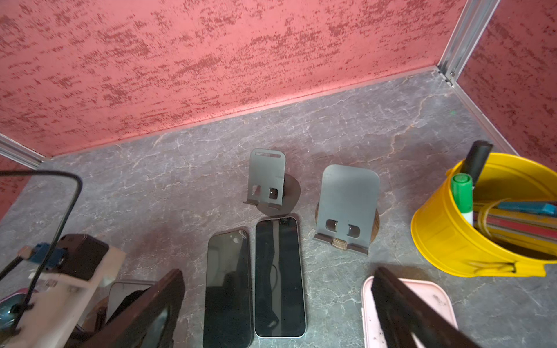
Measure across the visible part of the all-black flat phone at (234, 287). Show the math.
Physical span ≈ 7.3 cm
Edges: (205, 287), (251, 287)
Span in pixels = 251 - 205 = 46 px
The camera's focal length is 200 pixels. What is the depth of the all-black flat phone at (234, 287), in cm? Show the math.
Depth = focal length × physical span / span in pixels = 200 × 7.3 / 46 = 31.7 cm
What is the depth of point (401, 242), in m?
0.275
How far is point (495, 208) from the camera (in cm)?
18.4
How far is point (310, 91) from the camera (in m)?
0.485
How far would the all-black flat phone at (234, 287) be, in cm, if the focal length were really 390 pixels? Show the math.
Depth = focal length × physical span / span in pixels = 390 × 7.3 / 46 = 61.9 cm
